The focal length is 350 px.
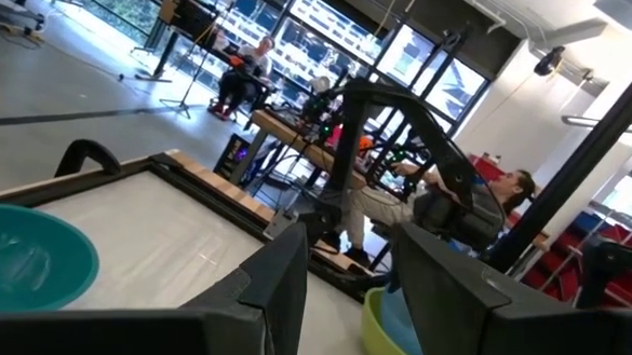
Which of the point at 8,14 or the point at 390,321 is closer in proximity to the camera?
the point at 390,321

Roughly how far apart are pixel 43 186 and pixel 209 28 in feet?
11.51

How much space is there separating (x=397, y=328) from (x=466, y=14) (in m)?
4.60

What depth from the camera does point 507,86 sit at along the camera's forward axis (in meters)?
4.22

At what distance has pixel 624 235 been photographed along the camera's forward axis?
3257mm

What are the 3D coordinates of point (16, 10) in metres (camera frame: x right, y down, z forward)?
(-2.459, -1.377, 2.880)

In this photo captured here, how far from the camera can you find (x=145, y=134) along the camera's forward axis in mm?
2765

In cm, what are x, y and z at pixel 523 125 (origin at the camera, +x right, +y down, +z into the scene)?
(252.0, -63.2, 419.8)

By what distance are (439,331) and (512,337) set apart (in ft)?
0.09

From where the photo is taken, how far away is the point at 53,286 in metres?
0.37

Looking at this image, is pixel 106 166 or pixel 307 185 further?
pixel 307 185

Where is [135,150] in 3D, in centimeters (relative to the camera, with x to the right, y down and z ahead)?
(-125.9, -18.9, 244.2)

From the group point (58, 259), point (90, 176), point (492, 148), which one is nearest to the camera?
point (58, 259)

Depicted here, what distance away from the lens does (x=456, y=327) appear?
0.07m

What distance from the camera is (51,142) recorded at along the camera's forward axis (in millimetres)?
1978

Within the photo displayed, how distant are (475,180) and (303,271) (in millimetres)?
618

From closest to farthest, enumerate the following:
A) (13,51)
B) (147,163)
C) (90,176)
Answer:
(90,176), (147,163), (13,51)

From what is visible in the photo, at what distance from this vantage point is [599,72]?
13.176 ft

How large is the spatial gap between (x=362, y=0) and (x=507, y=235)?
4165 mm

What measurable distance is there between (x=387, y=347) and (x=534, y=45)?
15.581ft

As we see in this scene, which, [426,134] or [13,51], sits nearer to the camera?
[426,134]

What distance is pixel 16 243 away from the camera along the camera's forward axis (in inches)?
14.69

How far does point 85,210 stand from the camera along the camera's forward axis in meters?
0.54
